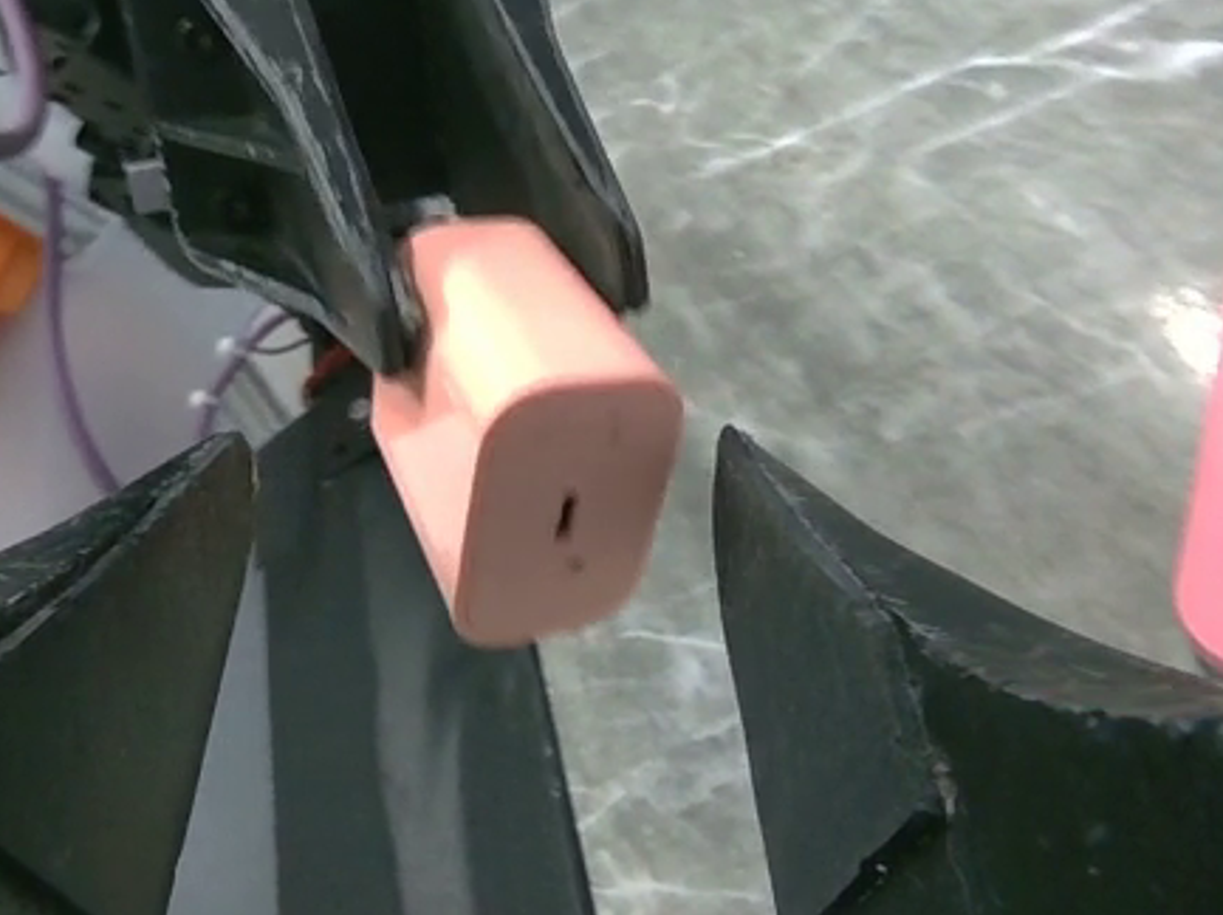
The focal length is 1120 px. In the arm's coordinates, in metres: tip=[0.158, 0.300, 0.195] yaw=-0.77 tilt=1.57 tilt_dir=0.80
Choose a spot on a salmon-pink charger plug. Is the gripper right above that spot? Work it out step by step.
Salmon-pink charger plug: at (529, 439)
Going straight down, the gripper lands at: (475, 459)
Error right in the picture ≈ 0.017 m
Error up in the picture ≈ -0.009 m
Picture right, in the arm's axes = (cos(yaw), sin(yaw)) = (cos(-0.77), sin(-0.77)) = (0.718, -0.696)
Picture up, in the arm's axes = (-sin(yaw), cos(yaw)) = (0.696, 0.718)
Move = error right × picture right + error up × picture up = 0.017 × (0.718, -0.696) + (-0.009) × (0.696, 0.718) = (0.006, -0.018) m
Goal = tip + move = (0.158, 0.300) + (0.006, -0.018) = (0.164, 0.282) m
Length of the move = √(0.006² + (-0.018)²) = 0.019 m
Lined up (within 0.02 m)? 0.019 < 0.02, so yes
